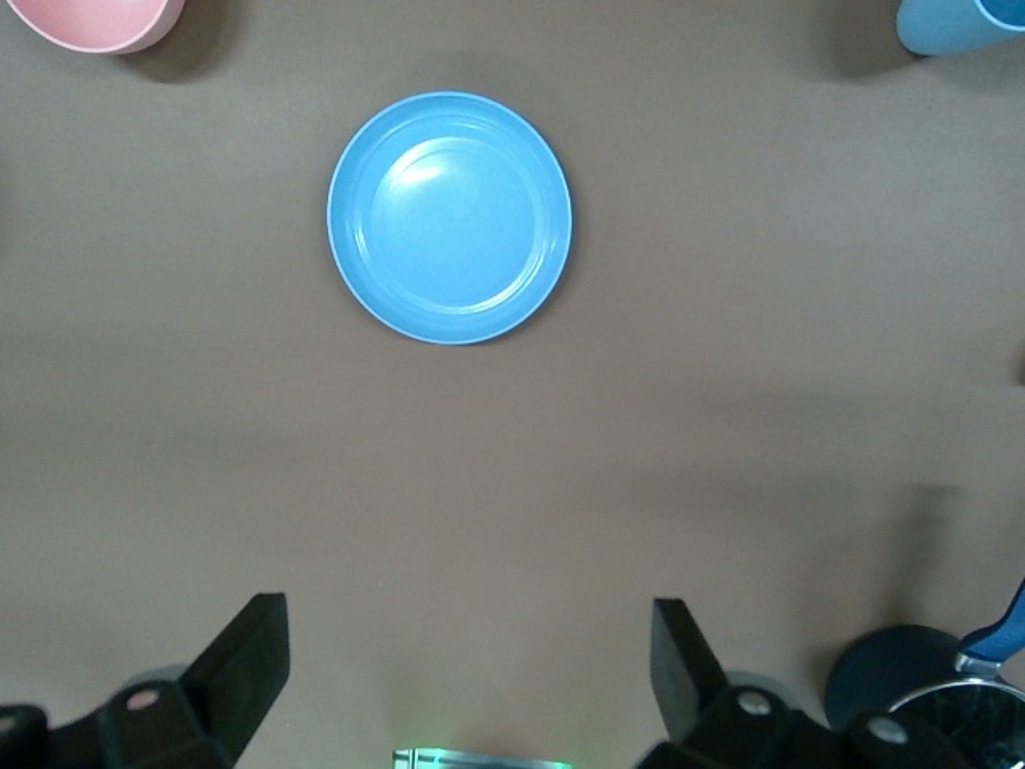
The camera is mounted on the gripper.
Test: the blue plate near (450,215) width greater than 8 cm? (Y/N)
Y
